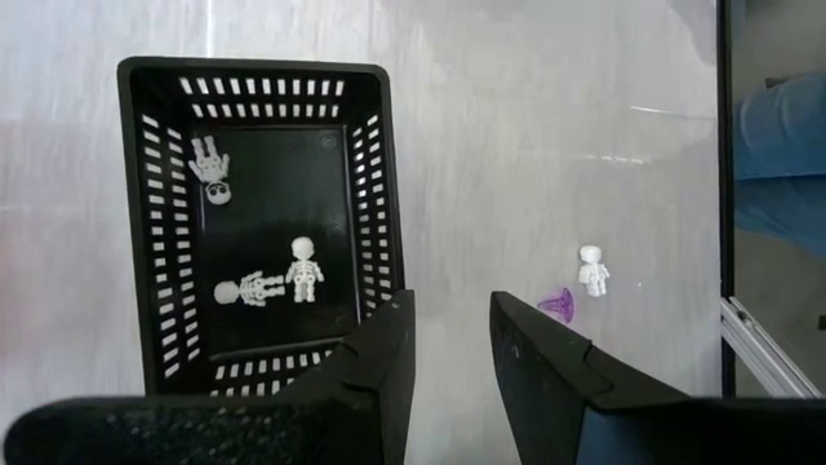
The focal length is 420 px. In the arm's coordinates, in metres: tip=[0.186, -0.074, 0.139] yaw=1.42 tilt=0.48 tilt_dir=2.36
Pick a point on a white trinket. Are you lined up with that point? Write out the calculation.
White trinket: pixel (595, 275)
Going straight down, the gripper lands at: (371, 280)
Offset right in the picture ≈ 0.158 m
Offset up in the picture ≈ -0.002 m
Picture right, in the arm's axes = (cos(yaw), sin(yaw)) = (cos(1.42), sin(1.42)) = (0.150, 0.989)
Picture up, in the arm's axes = (-sin(yaw), cos(yaw)) = (-0.989, 0.150)
Move = offset right × picture right + offset up × picture up = 0.158 × (0.150, 0.989) + (-0.002) × (-0.989, 0.150) = (0.026, 0.156) m
New position = tip + move = (0.186, -0.074) + (0.026, 0.156) = (0.212, 0.082) m
Length of the move = √(0.026² + 0.156²) = 0.158 m
Lined up (within 0.02 m)? 0.158 ≥ 0.02, so no
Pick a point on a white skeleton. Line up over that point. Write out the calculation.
White skeleton: pixel (305, 270)
Going straight down, the gripper lands at: (371, 280)
Offset right in the picture ≈ -0.034 m
Offset up in the picture ≈ 0.005 m
Picture right, in the arm's axes = (cos(yaw), sin(yaw)) = (cos(1.42), sin(1.42)) = (0.150, 0.989)
Picture up, in the arm's axes = (-sin(yaw), cos(yaw)) = (-0.989, 0.150)
Move = offset right × picture right + offset up × picture up = -0.034 × (0.150, 0.989) + 0.005 × (-0.989, 0.150) = (-0.010, -0.033) m
New position = tip + move = (0.186, -0.074) + (-0.010, -0.033) = (0.176, -0.107) m
Length of the move = √((-0.010)² + (-0.033)²) = 0.034 m
Lined up already (within 0.02 m)? 0.034 ≥ 0.02, so no
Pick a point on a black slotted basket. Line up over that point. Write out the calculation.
Black slotted basket: pixel (293, 115)
Going straight down, the gripper lands at: (371, 280)
Offset right in the picture ≈ -0.041 m
Offset up in the picture ≈ 0.088 m
Picture right, in the arm's axes = (cos(yaw), sin(yaw)) = (cos(1.42), sin(1.42)) = (0.150, 0.989)
Picture up, in the arm's axes = (-sin(yaw), cos(yaw)) = (-0.989, 0.150)
Move = offset right × picture right + offset up × picture up = -0.041 × (0.150, 0.989) + 0.088 × (-0.989, 0.150) = (-0.093, -0.027) m
New position = tip + move = (0.186, -0.074) + (-0.093, -0.027) = (0.093, -0.101) m
Length of the move = √((-0.093)² + (-0.027)²) = 0.097 m
Lined up already (within 0.02 m)? 0.097 ≥ 0.02, so no
